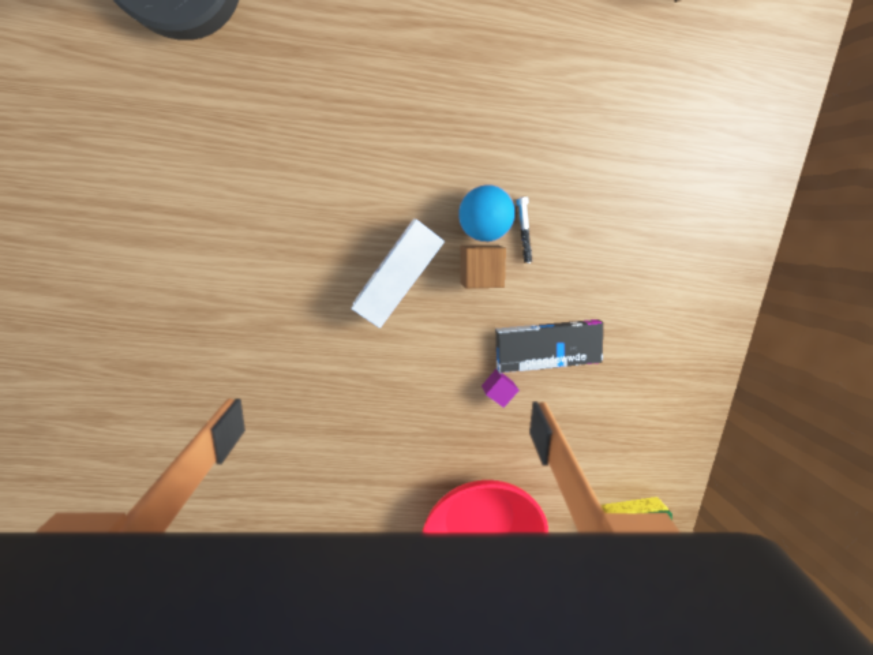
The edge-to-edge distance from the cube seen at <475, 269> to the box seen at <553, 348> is 0.04 meters.
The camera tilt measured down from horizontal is 74 deg.
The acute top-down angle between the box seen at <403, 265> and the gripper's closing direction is 54 deg.
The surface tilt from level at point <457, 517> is 0 deg.
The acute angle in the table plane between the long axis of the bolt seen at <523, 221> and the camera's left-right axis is 80 deg.
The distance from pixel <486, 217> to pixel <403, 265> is 0.07 meters.
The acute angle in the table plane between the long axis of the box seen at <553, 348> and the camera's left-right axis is 4 deg.
